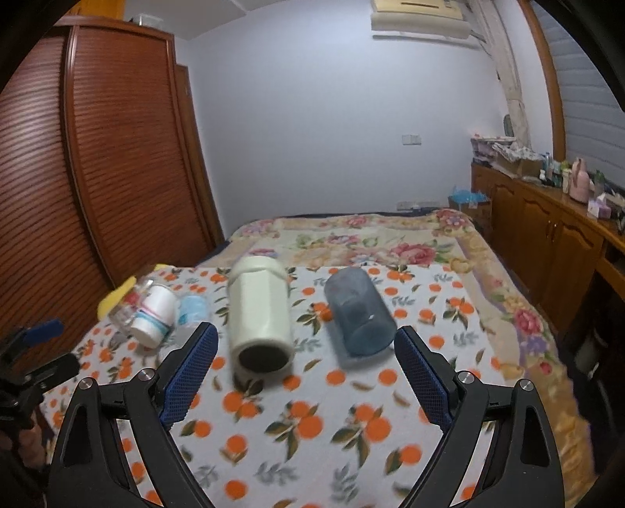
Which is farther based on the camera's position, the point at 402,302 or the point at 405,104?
the point at 405,104

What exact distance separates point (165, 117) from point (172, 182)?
0.372 meters

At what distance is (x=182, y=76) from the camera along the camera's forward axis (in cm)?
153.8

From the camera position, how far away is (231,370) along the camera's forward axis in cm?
25.8

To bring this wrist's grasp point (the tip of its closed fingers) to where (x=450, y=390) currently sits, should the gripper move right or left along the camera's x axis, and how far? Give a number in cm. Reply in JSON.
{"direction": "right", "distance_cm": 4.7}

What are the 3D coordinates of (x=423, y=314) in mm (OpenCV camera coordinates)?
(159, 75, 293)

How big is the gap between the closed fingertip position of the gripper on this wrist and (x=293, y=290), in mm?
260

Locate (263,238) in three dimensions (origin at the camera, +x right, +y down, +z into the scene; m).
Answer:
(-0.221, -0.105, 1.243)

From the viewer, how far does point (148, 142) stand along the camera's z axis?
2.834ft

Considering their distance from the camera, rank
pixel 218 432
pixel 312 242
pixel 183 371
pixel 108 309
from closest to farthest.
pixel 183 371 < pixel 218 432 < pixel 108 309 < pixel 312 242

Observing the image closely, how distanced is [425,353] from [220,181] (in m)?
2.501

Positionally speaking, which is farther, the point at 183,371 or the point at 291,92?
the point at 291,92

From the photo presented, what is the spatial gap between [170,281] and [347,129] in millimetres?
1880

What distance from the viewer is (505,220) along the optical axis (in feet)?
4.080

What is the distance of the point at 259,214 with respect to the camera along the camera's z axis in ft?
7.738

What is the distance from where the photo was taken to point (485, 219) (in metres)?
1.426

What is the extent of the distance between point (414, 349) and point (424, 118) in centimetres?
218.5

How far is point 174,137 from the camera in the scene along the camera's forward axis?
1.042 metres

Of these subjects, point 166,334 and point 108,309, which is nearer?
point 166,334

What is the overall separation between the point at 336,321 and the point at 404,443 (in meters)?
0.160

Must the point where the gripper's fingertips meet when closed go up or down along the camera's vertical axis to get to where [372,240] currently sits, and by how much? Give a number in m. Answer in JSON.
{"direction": "up", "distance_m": 0.124}

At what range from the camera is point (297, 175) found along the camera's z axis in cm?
209.4

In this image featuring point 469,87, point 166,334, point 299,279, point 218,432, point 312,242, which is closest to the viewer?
point 218,432

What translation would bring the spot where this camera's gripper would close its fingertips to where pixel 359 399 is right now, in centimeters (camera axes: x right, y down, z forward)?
(5.3, 10.3, 7.8)

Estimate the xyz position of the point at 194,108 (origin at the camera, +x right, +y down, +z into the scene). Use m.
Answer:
(-1.121, -1.520, 1.883)

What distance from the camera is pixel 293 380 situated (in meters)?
0.240

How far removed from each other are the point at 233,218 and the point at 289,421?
7.976 ft
